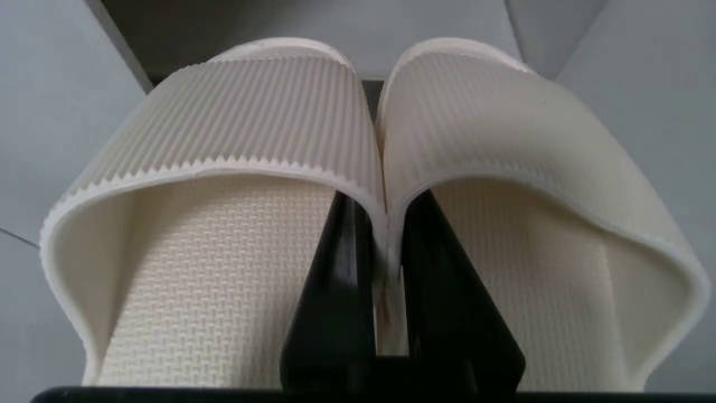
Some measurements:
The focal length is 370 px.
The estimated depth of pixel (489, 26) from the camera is 31.6 cm.
